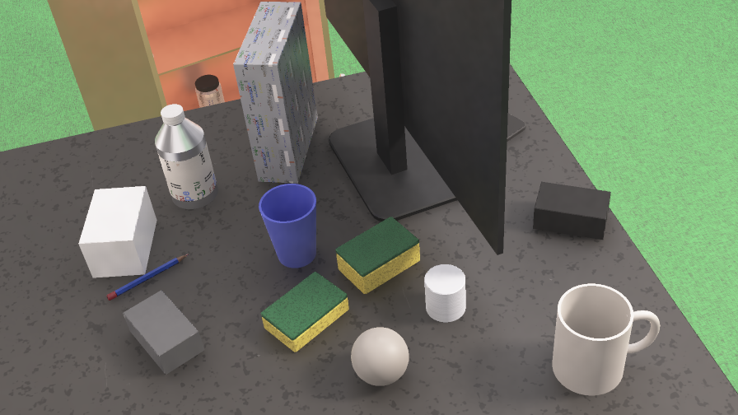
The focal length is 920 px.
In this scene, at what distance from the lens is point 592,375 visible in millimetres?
1007

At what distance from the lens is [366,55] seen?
1.35 metres

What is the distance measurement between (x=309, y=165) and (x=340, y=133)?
0.08 metres

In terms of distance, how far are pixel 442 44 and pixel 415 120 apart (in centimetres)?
19.7

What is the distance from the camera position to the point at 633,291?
1.14 m

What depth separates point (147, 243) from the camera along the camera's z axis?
48.94 inches

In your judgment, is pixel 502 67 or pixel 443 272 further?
pixel 443 272

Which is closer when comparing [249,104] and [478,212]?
[478,212]

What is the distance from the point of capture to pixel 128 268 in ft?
3.98

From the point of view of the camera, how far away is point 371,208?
1270 mm

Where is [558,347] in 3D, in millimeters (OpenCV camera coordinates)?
(211, 156, 1021)

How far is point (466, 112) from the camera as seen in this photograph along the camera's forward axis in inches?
40.54

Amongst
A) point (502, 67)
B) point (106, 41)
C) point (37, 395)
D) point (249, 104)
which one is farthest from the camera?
point (106, 41)

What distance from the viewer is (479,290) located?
1.16 metres

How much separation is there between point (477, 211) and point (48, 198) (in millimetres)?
655

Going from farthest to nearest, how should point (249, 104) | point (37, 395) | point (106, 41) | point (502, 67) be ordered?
point (106, 41), point (249, 104), point (37, 395), point (502, 67)

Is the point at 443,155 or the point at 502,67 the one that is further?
the point at 443,155

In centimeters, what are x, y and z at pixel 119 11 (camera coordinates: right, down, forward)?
(-50.9, -40.0, 186.6)

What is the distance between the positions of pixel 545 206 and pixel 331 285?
302mm

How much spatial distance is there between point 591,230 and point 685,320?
0.559 ft

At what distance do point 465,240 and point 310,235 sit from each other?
0.21m

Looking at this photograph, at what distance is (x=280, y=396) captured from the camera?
1065mm

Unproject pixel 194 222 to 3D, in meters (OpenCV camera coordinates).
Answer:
(-0.246, 0.021, 1.291)
